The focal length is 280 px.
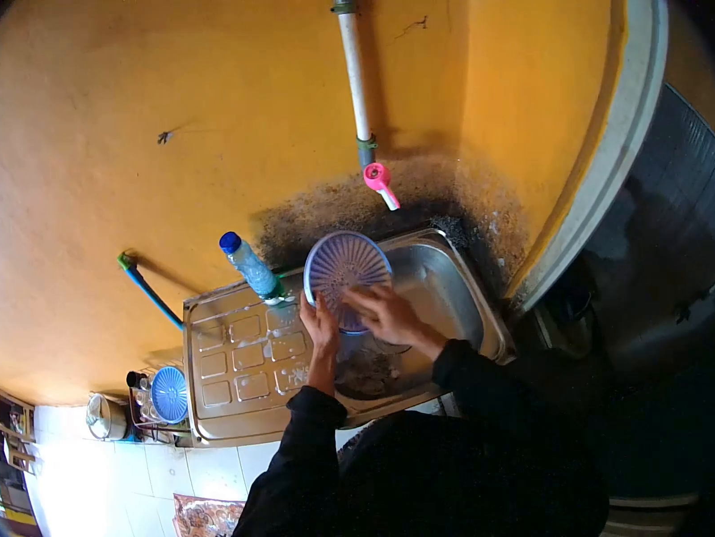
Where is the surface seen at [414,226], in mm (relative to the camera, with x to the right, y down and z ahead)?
(144, -106, 684)

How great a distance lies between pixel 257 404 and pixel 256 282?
0.266 meters

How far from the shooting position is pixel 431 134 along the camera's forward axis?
486 mm

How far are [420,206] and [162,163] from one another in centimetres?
55.2

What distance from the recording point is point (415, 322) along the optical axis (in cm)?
44.2

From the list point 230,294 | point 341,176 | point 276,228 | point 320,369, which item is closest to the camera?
point 320,369

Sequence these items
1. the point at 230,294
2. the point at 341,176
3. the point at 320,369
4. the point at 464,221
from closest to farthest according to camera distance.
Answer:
the point at 320,369
the point at 341,176
the point at 464,221
the point at 230,294

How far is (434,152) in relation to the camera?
1.713 feet

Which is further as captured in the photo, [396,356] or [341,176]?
[396,356]

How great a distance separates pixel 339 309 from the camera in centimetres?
51.8

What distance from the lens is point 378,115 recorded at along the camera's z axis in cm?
41.6

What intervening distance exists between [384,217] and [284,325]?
13.34 inches

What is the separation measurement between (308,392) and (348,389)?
196 millimetres

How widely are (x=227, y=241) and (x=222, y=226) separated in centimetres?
5.6

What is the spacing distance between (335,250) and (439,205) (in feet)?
0.988

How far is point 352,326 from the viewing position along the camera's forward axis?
0.521m

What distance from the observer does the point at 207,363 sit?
565mm

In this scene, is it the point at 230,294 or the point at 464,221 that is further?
the point at 230,294

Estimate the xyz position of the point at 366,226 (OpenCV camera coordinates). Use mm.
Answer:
(21, -98, 641)

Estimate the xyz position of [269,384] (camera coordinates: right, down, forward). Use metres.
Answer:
(-0.182, 0.246, 0.526)

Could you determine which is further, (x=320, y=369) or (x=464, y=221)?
(x=464, y=221)

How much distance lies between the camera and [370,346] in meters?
0.651

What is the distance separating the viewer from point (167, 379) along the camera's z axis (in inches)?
28.85
